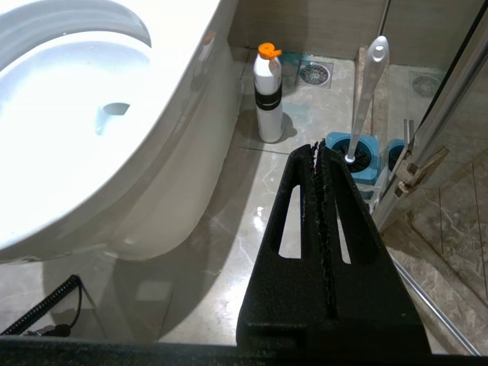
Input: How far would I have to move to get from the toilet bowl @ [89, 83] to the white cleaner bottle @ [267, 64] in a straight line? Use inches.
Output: about 13.0in
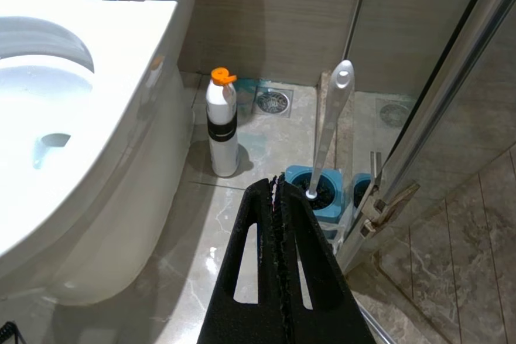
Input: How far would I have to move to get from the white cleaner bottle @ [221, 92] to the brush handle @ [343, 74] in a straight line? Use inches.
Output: about 11.9in
